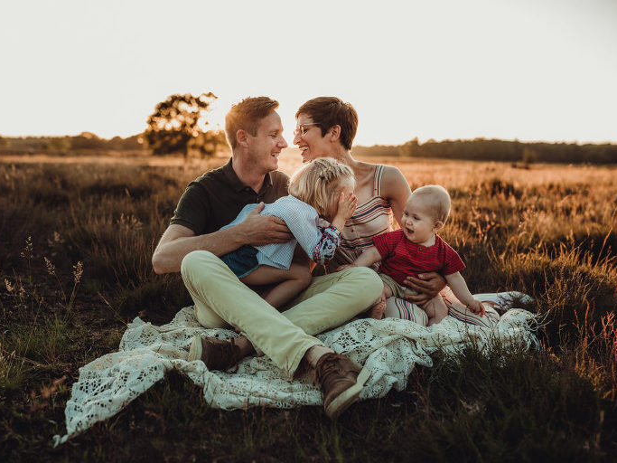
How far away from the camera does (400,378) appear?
2.48 metres

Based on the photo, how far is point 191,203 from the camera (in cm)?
342

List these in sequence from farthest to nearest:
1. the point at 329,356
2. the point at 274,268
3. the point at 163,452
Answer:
the point at 274,268 → the point at 329,356 → the point at 163,452

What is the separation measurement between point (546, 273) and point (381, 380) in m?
2.44

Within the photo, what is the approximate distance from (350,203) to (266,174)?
46.6 inches

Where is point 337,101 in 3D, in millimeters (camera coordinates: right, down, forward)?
(244, -1096, 3578)

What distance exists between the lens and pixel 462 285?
3.24 m

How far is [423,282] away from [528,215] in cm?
413

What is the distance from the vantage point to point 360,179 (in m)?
3.68

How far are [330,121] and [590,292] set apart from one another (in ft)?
8.58

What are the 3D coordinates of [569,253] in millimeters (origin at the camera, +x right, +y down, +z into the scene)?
(2865, 242, 4651)

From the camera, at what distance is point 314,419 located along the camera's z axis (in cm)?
224

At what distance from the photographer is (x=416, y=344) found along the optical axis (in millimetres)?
2692

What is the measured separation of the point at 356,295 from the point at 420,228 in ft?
2.34

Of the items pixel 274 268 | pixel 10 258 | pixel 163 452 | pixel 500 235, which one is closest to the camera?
pixel 163 452

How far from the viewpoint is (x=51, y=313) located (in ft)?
11.8

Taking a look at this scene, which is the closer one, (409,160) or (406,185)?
(406,185)

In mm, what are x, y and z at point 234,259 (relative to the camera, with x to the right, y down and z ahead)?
(-537, 206, 3068)

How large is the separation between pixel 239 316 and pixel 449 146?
64.3m

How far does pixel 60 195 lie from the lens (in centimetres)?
748

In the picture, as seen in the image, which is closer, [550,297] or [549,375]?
[549,375]

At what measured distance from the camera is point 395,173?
3.63 meters

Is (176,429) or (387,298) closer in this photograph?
(176,429)
